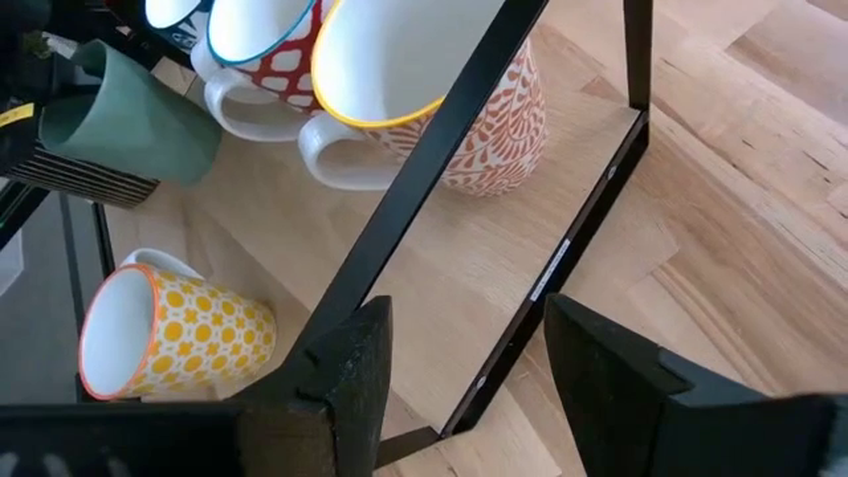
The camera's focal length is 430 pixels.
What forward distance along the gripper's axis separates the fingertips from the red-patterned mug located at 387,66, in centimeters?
Roughly 9.0 centimeters
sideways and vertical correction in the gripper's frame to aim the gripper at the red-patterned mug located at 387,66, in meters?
Left: 0.028 meters and up: 0.060 meters
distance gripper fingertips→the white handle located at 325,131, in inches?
Roughly 4.3 inches
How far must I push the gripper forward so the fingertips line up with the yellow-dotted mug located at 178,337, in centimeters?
Roughly 13.6 centimeters
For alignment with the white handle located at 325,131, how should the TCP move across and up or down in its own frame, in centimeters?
Left: 5.5 centimeters and up: 3.5 centimeters
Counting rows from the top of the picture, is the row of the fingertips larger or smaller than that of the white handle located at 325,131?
Larger
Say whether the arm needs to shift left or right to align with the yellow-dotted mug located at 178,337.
Left
